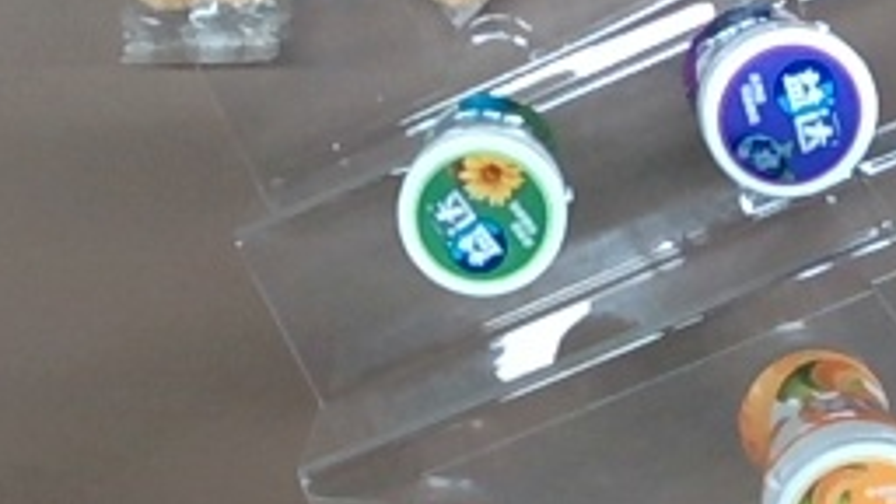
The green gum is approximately 5.7cm in width.
